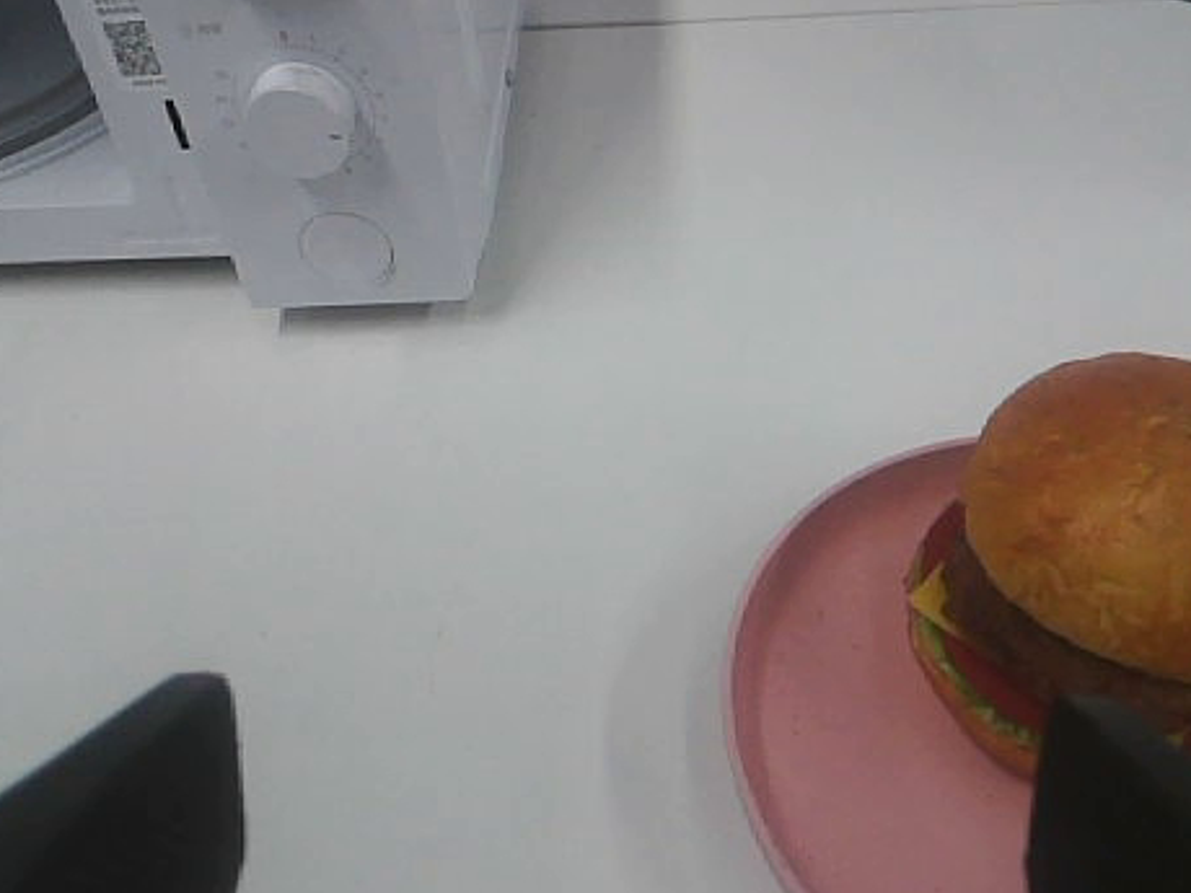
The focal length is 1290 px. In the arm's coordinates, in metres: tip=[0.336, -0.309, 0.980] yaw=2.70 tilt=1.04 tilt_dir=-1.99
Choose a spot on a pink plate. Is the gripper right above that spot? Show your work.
Pink plate: at (853, 772)
Going straight down, the gripper lands: below the image
Gap right in the image ≈ 0.053 m
Gap up in the image ≈ 0.106 m
Image right, in the arm's axes = (cos(yaw), sin(yaw)) = (cos(2.70), sin(2.70)) = (-0.904, 0.427)
Image up, in the arm's axes = (-sin(yaw), cos(yaw)) = (-0.427, -0.904)
Move = gap right · image right + gap up · image up = 0.053 · (-0.904, 0.427) + 0.106 · (-0.427, -0.904) = (-0.093, -0.073) m
Goal = tip + move = (0.336, -0.309) + (-0.093, -0.073) = (0.243, -0.382) m
Distance to move = √((-0.093)² + (-0.073)²) = 0.118 m
Lined up (within 0.02 m)? 0.118 ≥ 0.02, so no
